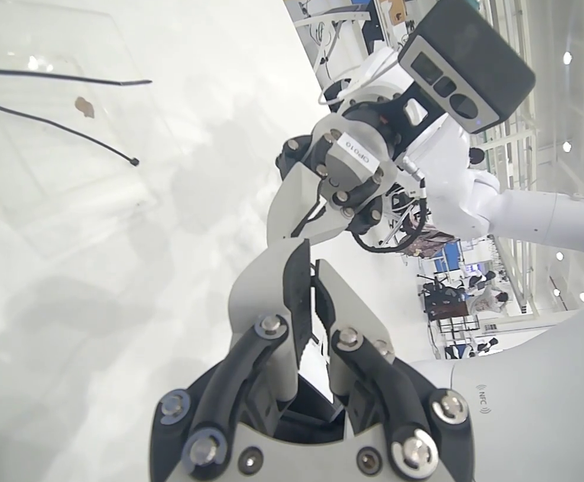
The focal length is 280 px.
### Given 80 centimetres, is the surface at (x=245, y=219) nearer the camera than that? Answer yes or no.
yes

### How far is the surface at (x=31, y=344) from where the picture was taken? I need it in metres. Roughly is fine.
That's 0.14 metres.

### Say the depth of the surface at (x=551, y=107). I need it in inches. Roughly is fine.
It's 184 inches away.

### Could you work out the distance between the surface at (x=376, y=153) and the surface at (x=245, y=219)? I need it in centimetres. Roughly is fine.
Best guess: 16 centimetres.

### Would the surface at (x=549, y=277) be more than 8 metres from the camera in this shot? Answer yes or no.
no

